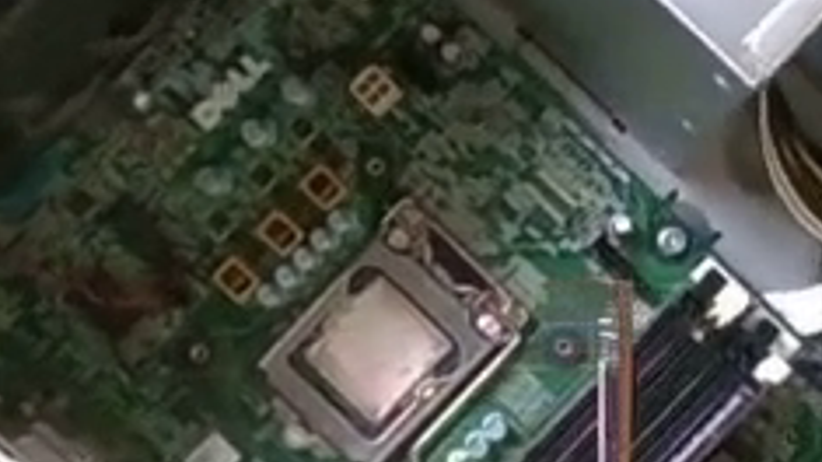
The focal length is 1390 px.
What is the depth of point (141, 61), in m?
0.401
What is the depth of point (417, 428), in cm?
39.9
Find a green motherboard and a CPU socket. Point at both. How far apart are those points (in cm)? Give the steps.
Green motherboard: pixel (271, 316), depth ≈ 40.2 cm
CPU socket: pixel (411, 327), depth ≈ 39.6 cm
Offset across the image ≈ 4.1 cm
Depth offset = 40.2 − 39.6 = 0.6 cm
Distance = √(offset across the image² + depth offset²) = √(4.1² + 0.6²) = 4.1 cm
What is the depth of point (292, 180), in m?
0.401
